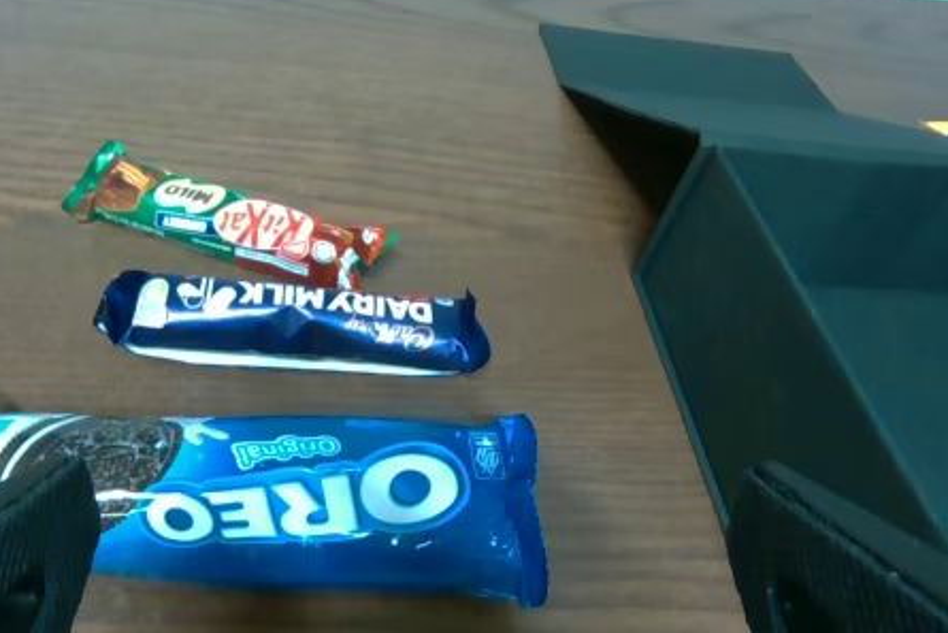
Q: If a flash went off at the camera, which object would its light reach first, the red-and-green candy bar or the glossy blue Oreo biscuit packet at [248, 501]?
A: the glossy blue Oreo biscuit packet
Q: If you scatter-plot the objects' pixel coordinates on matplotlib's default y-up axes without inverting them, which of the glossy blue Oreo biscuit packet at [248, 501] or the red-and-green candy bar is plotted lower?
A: the red-and-green candy bar
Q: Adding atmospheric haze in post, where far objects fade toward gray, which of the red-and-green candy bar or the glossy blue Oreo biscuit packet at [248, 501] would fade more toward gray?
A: the red-and-green candy bar
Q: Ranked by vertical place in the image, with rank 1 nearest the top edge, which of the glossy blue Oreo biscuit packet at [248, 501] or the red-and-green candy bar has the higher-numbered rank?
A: the glossy blue Oreo biscuit packet
